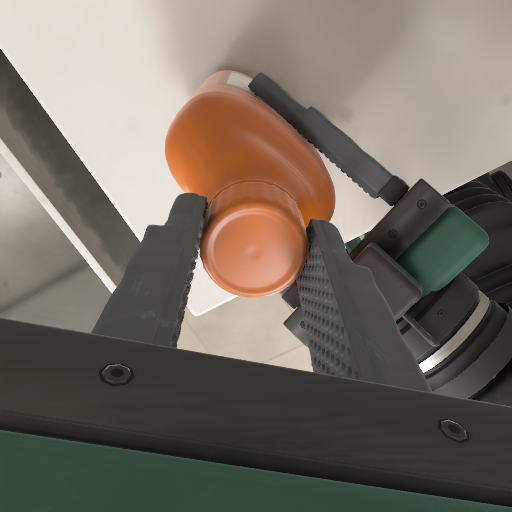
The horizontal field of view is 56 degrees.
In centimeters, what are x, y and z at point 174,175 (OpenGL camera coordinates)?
(-4.1, 4.0, -24.0)

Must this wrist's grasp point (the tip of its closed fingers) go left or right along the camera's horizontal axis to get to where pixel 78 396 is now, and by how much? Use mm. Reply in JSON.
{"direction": "left", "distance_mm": 22}

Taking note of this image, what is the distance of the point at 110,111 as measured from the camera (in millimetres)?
393

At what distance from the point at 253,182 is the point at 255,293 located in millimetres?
41

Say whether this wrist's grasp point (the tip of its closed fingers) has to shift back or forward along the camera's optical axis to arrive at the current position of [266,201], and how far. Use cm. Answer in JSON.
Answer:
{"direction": "back", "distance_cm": 2.4}

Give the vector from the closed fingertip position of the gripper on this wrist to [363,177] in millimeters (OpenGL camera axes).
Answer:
(60, 35, -76)

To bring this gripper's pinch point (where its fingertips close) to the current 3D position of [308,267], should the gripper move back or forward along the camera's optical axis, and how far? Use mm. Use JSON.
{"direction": "back", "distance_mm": 20}

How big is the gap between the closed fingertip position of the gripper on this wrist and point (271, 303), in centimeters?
128.3

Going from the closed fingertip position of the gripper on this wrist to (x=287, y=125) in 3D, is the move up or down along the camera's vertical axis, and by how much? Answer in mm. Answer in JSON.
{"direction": "up", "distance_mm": 62}

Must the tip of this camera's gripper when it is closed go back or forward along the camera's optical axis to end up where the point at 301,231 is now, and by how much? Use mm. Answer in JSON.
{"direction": "back", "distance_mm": 21}

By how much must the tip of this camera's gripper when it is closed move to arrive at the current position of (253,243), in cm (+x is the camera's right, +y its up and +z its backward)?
(0.0, -0.4, 1.9)

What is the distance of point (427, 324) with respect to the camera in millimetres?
244

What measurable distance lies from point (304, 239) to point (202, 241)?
35 mm

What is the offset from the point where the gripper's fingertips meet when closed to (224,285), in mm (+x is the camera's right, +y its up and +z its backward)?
(-10, -18, 13)

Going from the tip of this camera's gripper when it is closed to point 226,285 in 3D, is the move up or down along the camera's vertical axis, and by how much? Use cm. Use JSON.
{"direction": "down", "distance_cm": 1.8}

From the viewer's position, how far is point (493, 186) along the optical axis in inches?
40.70

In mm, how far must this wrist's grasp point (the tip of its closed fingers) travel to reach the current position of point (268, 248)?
20

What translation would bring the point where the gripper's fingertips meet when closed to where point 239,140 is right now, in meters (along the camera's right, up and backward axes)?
(-0.006, 0.043, -0.024)

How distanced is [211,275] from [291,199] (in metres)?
0.042

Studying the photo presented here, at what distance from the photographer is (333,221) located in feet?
1.435
